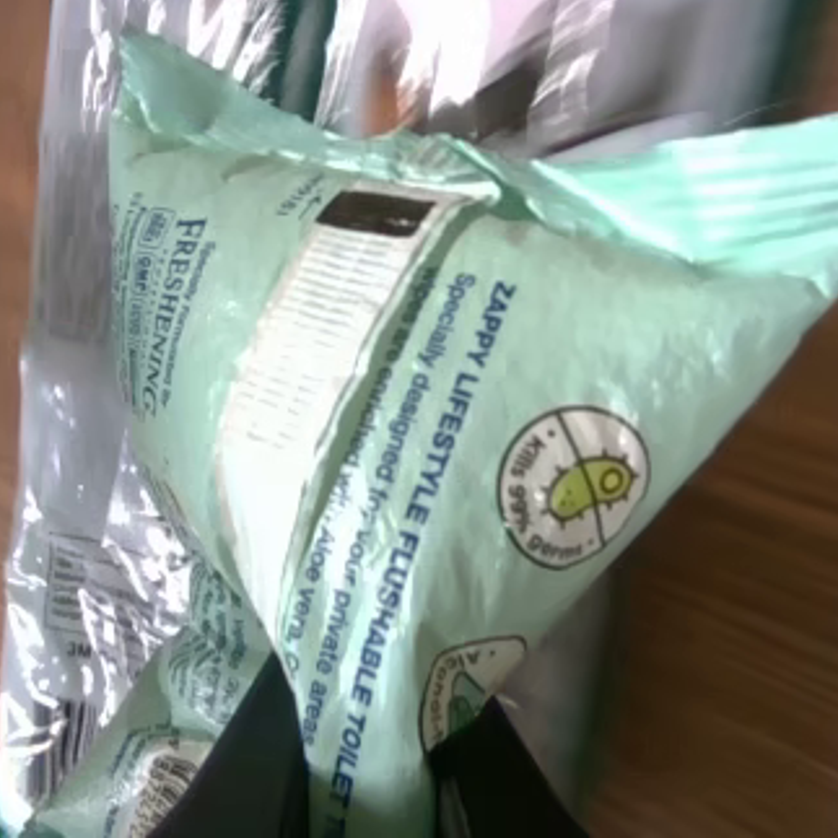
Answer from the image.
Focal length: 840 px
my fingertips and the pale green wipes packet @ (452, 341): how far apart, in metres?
0.044 metres.

